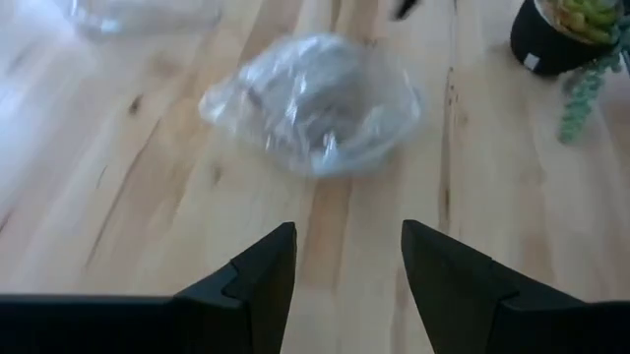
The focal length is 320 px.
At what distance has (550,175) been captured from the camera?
30.6 cm

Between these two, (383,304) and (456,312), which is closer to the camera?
(456,312)

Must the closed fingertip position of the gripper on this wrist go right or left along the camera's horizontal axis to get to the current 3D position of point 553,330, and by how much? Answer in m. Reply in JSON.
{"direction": "right", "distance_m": 0.025}

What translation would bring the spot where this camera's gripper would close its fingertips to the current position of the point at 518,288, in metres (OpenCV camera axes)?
(0.029, 0.002, -0.048)

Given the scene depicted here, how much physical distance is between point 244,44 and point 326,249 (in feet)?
0.74

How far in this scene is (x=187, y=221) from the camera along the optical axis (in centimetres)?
24.2

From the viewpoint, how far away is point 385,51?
0.35 meters

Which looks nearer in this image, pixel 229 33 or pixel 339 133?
pixel 339 133

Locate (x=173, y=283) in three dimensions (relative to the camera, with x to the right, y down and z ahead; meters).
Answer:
(-0.100, 0.072, 0.222)

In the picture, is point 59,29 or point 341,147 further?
point 59,29

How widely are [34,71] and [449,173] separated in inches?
15.10

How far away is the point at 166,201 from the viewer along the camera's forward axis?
0.808 feet

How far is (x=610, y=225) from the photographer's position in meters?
0.29

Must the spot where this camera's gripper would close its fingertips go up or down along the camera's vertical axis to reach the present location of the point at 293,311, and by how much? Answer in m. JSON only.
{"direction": "down", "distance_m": 0.074}

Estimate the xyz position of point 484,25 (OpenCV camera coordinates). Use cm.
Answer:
(21.0, -19.5, 39.6)

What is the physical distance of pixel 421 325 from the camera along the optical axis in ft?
0.76

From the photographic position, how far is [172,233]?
9.32 inches

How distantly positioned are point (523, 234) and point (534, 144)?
10.4 centimetres

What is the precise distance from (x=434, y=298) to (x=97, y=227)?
242mm

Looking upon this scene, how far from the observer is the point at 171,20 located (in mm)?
330

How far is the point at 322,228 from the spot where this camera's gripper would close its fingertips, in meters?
0.14

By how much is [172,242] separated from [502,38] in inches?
16.87

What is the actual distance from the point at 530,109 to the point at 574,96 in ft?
0.17

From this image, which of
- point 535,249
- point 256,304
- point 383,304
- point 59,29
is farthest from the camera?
point 59,29

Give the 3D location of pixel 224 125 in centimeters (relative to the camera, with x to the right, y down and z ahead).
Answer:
(-8.2, -4.9, 28.3)

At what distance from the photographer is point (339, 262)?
0.799 ft

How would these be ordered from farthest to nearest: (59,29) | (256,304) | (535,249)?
(59,29) → (535,249) → (256,304)
